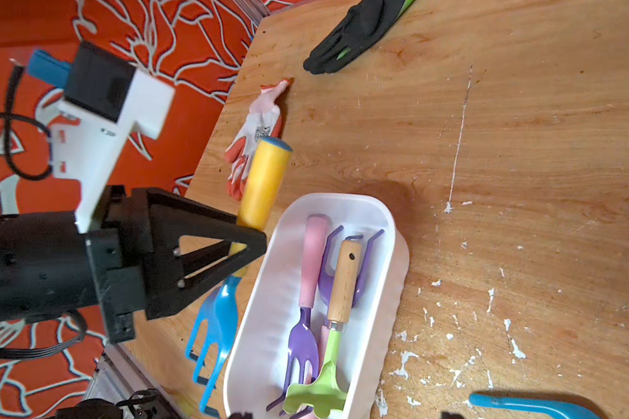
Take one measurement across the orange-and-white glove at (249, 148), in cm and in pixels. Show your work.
Physical size ≈ 20.9 cm
Opposite edges: (228, 189), (286, 79)
Size in pixels = √((286 − 228)² + (189 − 79)²) = 124 px
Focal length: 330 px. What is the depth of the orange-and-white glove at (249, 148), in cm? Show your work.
Depth = focal length × physical size ÷ size in pixels = 330 × 20.9 ÷ 124 = 55.6 cm
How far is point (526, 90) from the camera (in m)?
0.350
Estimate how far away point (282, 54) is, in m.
0.656
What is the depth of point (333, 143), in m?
0.490
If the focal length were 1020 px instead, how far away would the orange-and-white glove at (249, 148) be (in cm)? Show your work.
Depth = focal length × physical size ÷ size in pixels = 1020 × 20.9 ÷ 124 = 171.9 cm
